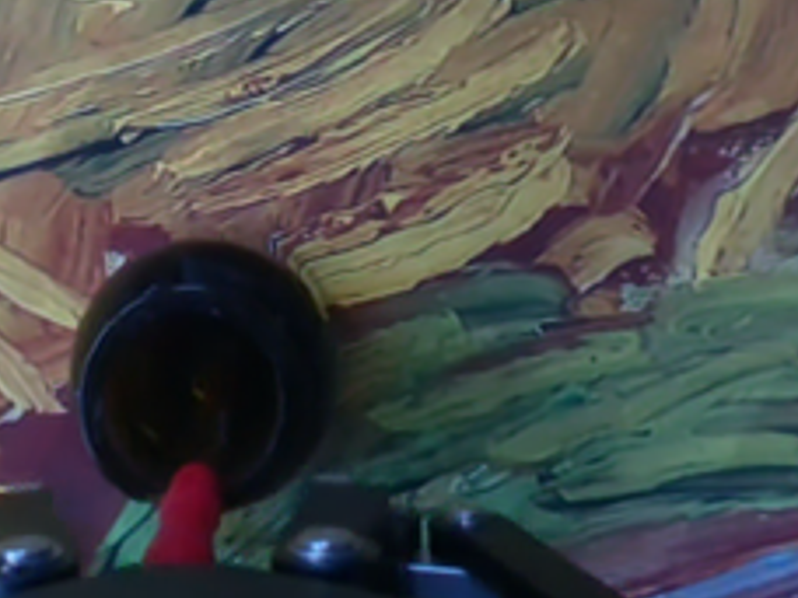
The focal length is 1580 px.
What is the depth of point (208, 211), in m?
0.393
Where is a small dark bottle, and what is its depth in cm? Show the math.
Position in the image: (204, 337)
Edges: (75, 374), (334, 374)
Apparent span = 334 - 75 = 259 px
Physical span: about 5.1 cm
Distance from the camera = focal length * physical span / apparent span = 1580 * 5.1 / 259 = 31.1 cm
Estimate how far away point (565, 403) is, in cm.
38.5
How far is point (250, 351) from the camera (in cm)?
29.6
